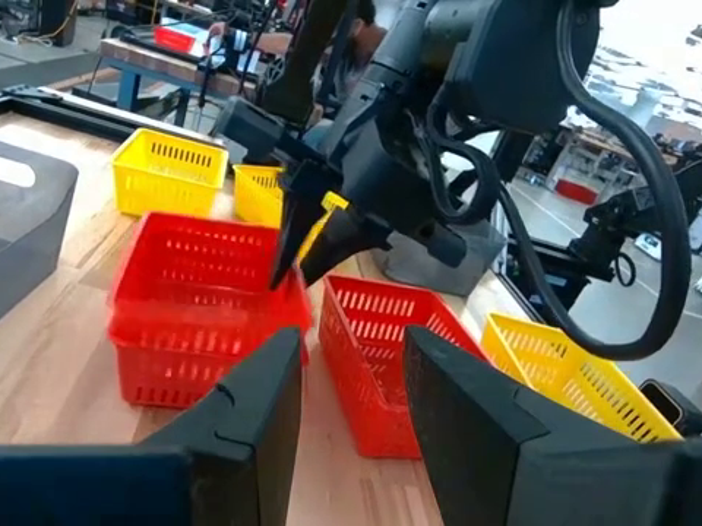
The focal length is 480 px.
distance camera to the spot at pixel (195,233) = 37.5cm
d(the spot at pixel (195,233), the spot at pixel (411,291)) = 19.3cm
sensor-to-spot at pixel (192,291) distance = 38.7cm
the spot at pixel (19,314)-the spot at pixel (404,272) closer to camera = the spot at pixel (19,314)
